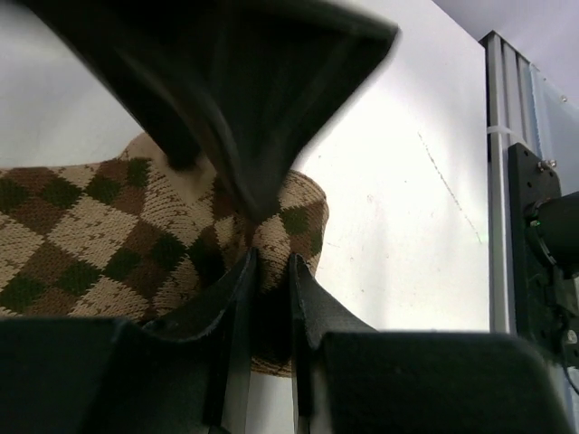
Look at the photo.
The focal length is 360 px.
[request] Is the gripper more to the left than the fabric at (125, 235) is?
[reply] no
